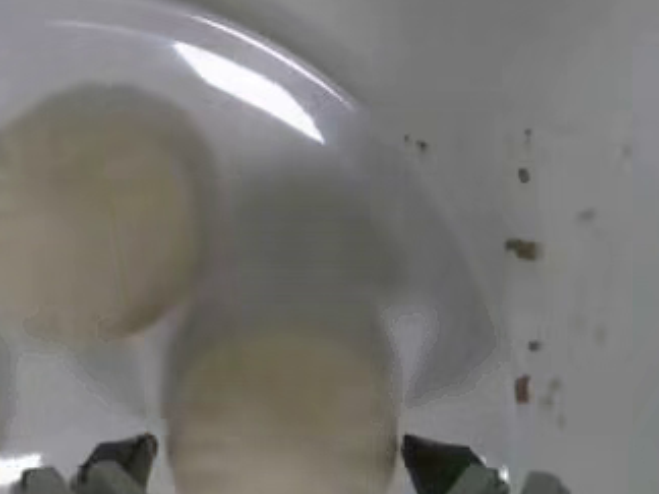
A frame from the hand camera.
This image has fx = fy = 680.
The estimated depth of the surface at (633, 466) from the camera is 11.2 inches.
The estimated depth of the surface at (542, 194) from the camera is 11.3 inches.
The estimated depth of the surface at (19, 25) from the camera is 8.7 inches.
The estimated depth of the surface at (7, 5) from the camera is 8.6 inches.
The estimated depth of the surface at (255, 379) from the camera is 9.4 inches.
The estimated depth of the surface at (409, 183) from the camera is 9.7 inches.
